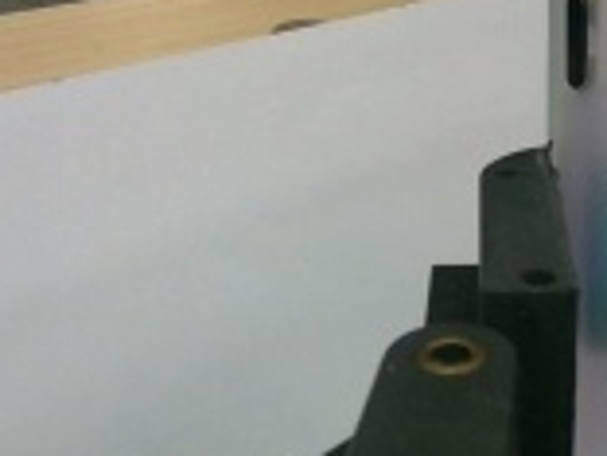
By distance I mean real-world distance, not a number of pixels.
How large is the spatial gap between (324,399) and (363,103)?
177mm

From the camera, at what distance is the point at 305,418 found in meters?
0.280

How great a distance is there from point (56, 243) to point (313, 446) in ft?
0.397

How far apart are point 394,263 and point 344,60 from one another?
0.149 m

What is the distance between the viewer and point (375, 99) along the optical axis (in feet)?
1.381

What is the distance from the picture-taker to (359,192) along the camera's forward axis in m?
0.365

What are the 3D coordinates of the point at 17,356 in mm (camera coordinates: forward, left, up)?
(290, 84, -39)

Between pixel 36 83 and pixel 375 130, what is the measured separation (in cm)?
14.7

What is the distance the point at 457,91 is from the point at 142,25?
0.176 metres

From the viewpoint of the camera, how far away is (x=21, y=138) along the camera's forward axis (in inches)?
14.53

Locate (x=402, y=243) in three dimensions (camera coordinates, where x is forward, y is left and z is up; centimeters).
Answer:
(34.4, -4.1, -0.6)

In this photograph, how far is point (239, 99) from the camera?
0.407 m

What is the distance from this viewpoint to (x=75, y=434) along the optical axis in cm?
27.0

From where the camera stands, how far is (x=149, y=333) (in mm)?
301

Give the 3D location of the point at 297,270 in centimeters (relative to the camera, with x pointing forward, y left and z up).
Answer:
(32.8, 0.0, -1.6)

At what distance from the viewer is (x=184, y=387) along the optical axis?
285 mm

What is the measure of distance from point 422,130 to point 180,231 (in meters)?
0.130

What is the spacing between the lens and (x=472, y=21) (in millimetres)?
498
